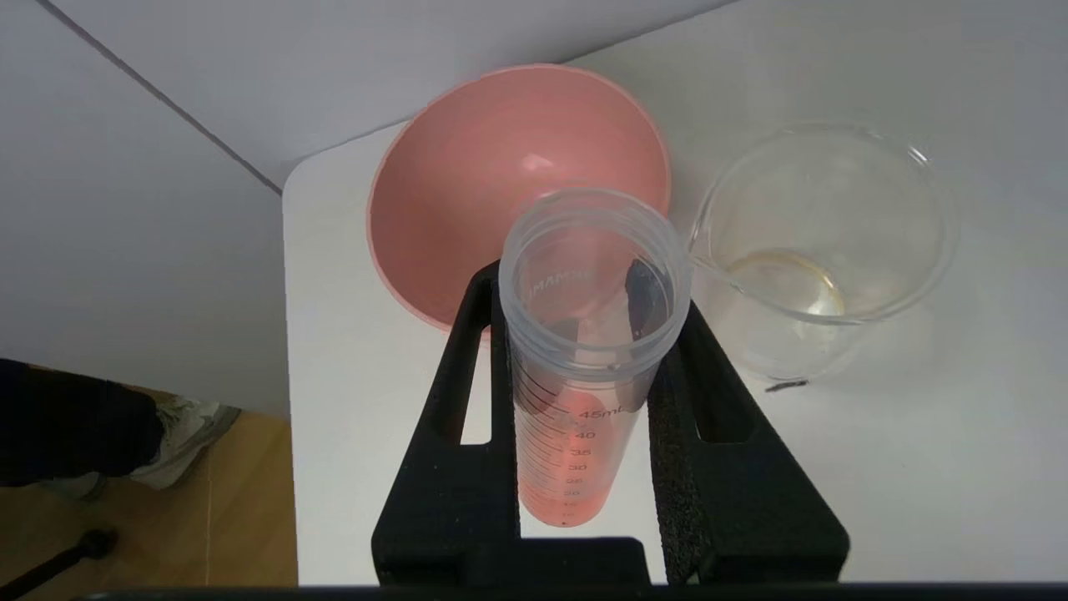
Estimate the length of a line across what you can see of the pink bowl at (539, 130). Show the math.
Real size ≈ 14.9 cm
Edges: (371, 252), (640, 106)
Size in the image = √((640 − 371)² + (252 − 106)²) = 306 px
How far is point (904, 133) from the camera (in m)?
0.299
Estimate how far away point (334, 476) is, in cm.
31.4
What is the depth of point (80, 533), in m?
1.222
